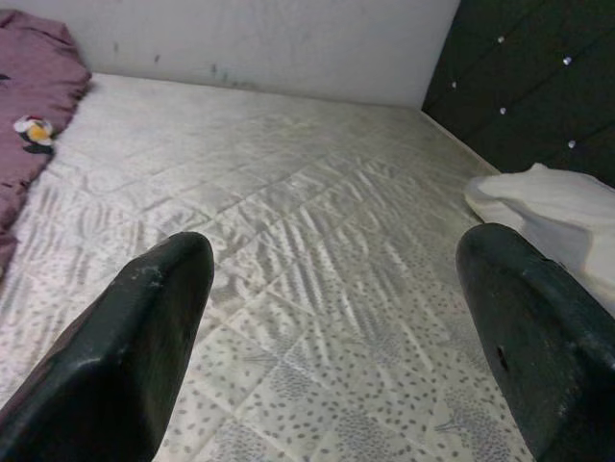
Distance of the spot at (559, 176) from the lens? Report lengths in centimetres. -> Estimated at 86.9 cm.
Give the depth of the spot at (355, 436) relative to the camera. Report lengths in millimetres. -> Looks like 453 mm.
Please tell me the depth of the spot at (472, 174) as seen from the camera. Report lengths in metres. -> I'd say 1.161 m.
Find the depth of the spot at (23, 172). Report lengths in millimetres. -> Depth: 709 mm.
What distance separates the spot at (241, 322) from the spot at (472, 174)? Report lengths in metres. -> Around 0.892 m.
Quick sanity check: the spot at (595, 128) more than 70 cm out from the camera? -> Yes
